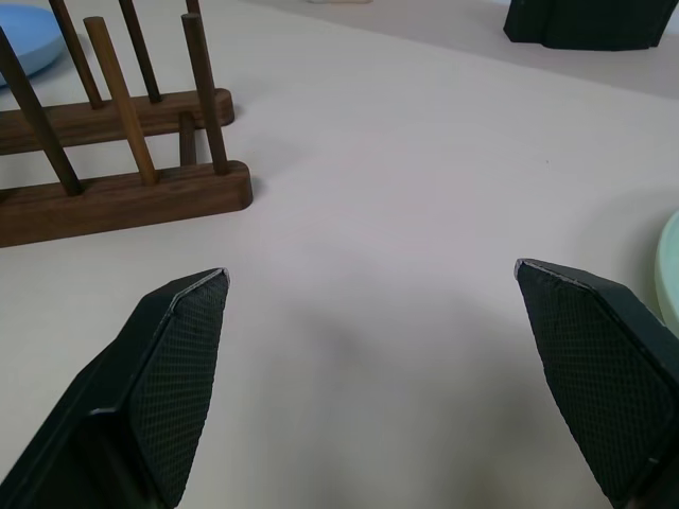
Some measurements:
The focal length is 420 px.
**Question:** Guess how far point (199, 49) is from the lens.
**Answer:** roughly 7.2 in

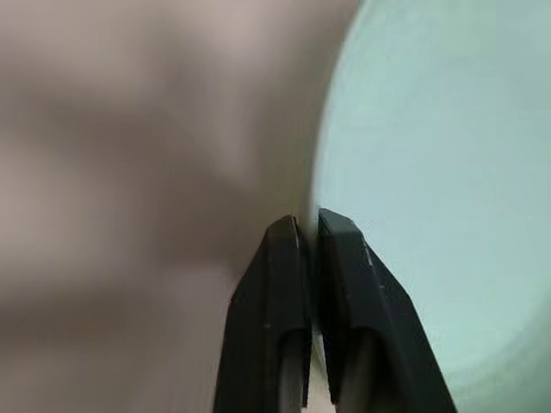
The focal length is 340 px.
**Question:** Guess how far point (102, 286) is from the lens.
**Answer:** roughly 3.4 in

